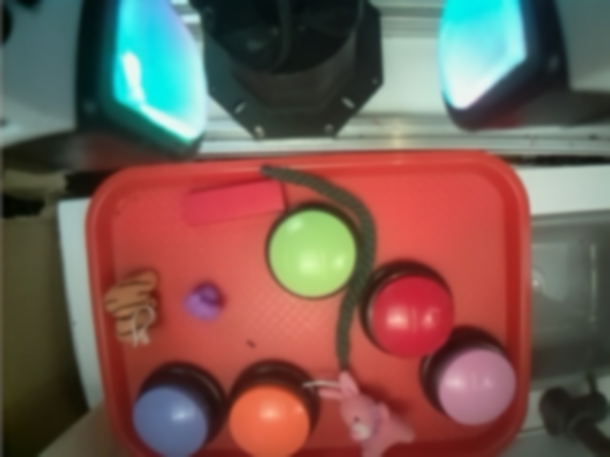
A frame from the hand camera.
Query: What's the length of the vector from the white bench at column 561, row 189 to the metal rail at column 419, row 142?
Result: around 147mm
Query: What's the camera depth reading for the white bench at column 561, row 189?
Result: around 286mm
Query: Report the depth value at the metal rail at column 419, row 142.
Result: around 285mm
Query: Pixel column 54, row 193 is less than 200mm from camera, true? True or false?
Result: false
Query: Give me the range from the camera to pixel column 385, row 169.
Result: around 285mm
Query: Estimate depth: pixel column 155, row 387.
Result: around 272mm
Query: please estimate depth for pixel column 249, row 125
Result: around 267mm
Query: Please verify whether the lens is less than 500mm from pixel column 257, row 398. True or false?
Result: true
